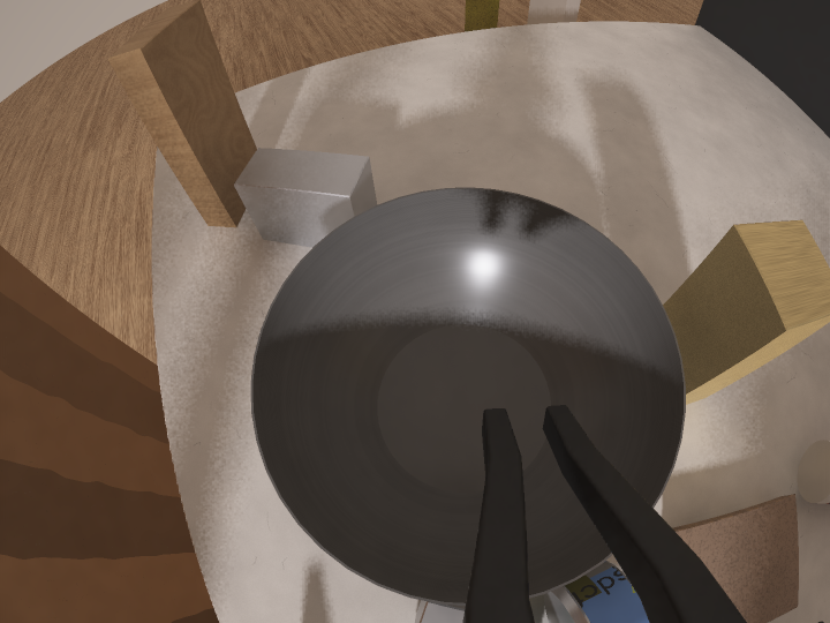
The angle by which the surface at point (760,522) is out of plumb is 90°.
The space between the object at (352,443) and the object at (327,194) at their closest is 31mm.
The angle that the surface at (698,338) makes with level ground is 90°.
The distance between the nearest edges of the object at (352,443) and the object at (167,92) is 134mm.
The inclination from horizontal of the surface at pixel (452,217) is 72°.
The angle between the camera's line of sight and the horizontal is 63°.
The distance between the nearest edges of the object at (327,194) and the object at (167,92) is 31mm.
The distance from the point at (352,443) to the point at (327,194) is 152mm.
